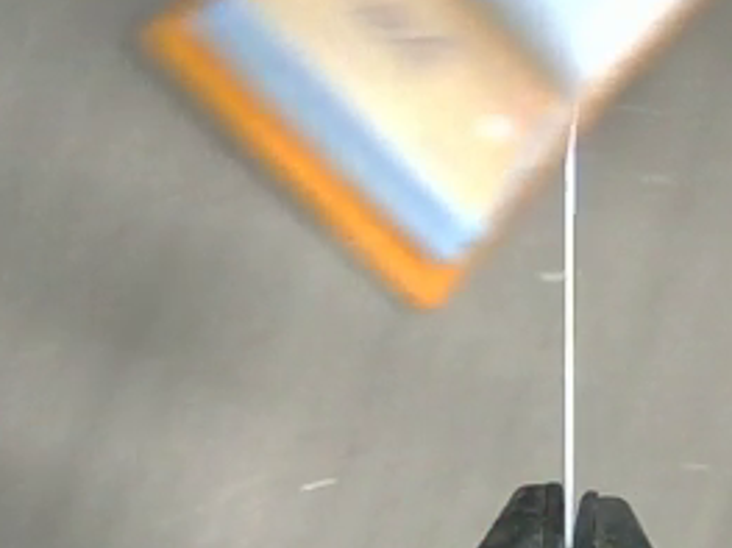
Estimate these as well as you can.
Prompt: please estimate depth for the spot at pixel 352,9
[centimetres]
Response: It's about 33.3 cm away.

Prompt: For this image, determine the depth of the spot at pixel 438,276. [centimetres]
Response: The spot at pixel 438,276 sits about 34.2 cm away.

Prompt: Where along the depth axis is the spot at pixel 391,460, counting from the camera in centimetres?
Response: The spot at pixel 391,460 sits about 33.9 cm away.

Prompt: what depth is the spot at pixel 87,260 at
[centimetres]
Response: Approximately 31.6 cm.

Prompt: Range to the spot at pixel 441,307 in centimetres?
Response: Somewhere near 34.9 cm.

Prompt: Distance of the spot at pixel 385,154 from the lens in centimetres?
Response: Close to 33.2 cm.

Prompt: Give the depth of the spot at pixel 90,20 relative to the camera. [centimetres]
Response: 32.3 cm from the camera.

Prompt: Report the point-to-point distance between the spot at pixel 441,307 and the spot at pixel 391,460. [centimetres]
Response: 4.6 cm or so.

